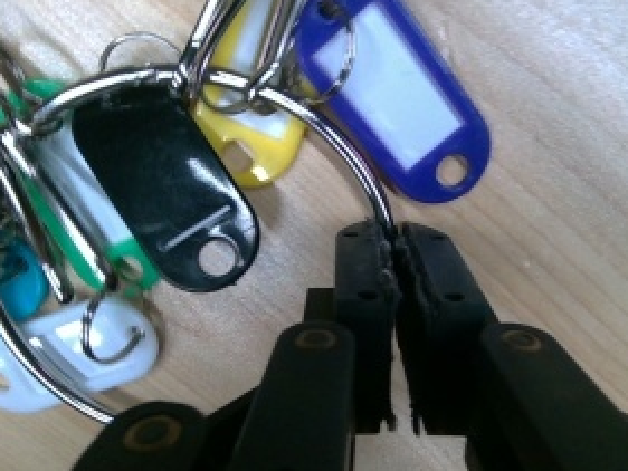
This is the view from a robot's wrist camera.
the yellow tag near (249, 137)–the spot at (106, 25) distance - 3.4 centimeters.
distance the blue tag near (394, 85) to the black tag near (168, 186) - 4.7 centimeters.
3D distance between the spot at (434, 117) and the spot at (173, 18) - 5.4 centimeters.
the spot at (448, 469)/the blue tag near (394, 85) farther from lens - The spot at (448, 469).
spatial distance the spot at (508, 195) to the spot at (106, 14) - 8.8 centimeters.
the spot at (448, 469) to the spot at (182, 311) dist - 7.7 centimeters.
